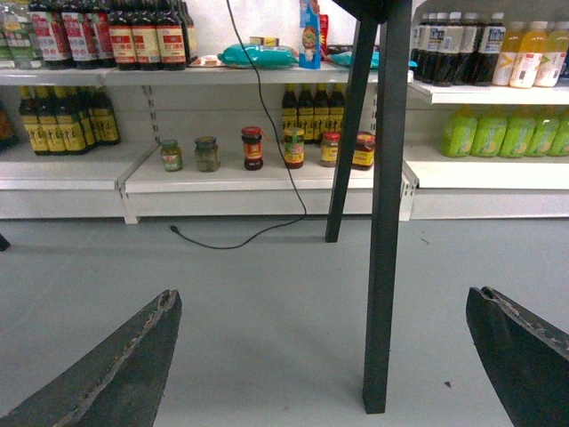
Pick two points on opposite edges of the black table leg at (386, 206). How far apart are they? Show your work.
True size ≈ 4.2 cm
Endpoints: (373, 205), (399, 207)
Size in the image = √((399 - 373)² + (207 - 205)²) = 26 px
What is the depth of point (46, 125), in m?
1.27
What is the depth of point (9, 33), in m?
1.04
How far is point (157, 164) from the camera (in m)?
1.28
